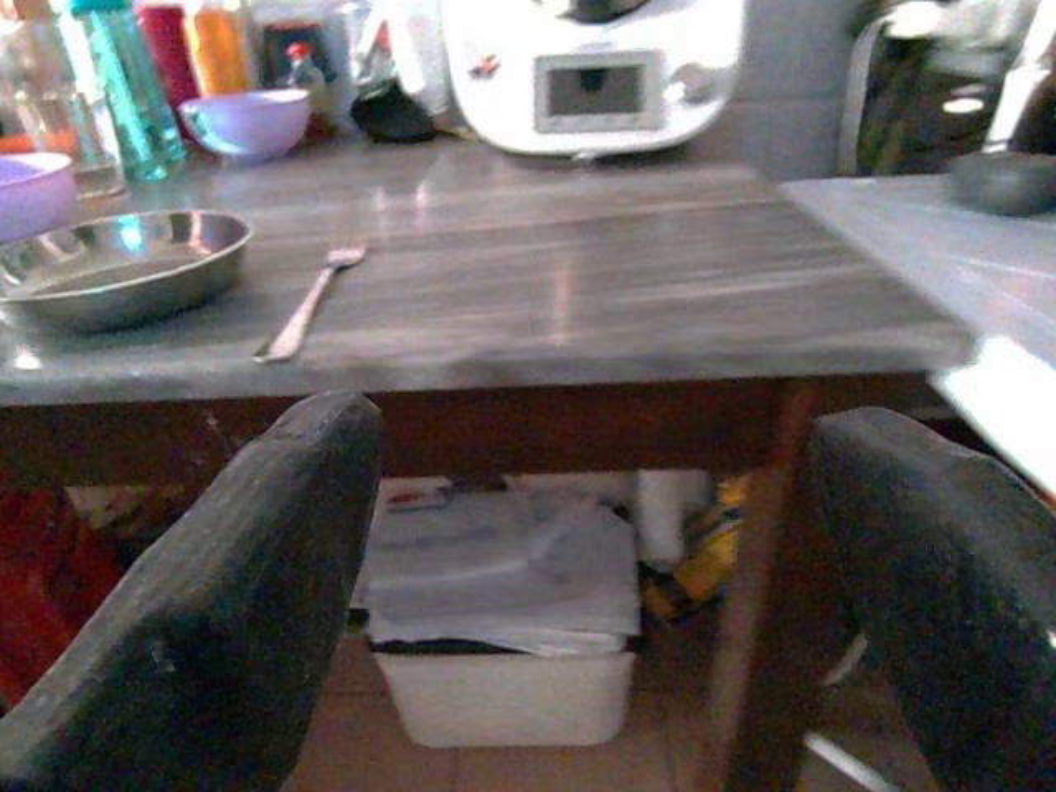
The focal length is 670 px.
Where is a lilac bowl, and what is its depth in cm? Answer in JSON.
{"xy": [248, 127], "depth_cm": 69.5}
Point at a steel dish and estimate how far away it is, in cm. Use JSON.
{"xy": [182, 271], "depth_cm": 34.4}
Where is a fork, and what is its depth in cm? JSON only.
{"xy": [287, 342], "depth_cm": 32.3}
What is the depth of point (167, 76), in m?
0.77
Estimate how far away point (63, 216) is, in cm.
42.9
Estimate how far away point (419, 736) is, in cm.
85.4
